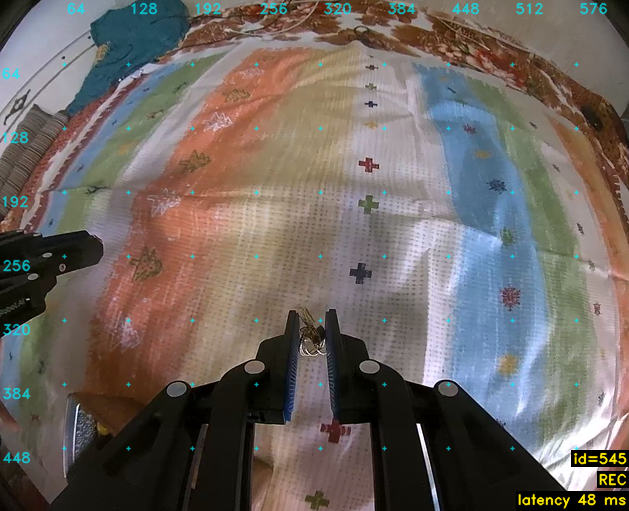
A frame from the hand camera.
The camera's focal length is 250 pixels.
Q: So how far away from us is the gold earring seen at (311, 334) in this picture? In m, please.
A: 0.122 m.
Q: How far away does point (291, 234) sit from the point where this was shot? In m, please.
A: 0.202 m.
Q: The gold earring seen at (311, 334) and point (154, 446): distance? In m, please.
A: 0.091 m.
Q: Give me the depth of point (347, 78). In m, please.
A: 0.304 m.
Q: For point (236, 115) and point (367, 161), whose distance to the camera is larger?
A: Point (236, 115).
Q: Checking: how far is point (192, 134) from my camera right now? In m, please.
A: 0.266 m.
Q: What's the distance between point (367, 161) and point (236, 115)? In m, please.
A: 0.180 m.
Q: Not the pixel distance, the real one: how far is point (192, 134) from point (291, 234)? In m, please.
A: 0.202 m.
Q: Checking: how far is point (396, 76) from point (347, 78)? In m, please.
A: 0.084 m.
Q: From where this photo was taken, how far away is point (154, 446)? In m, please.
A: 0.040 m.
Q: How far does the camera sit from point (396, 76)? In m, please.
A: 0.310 m.
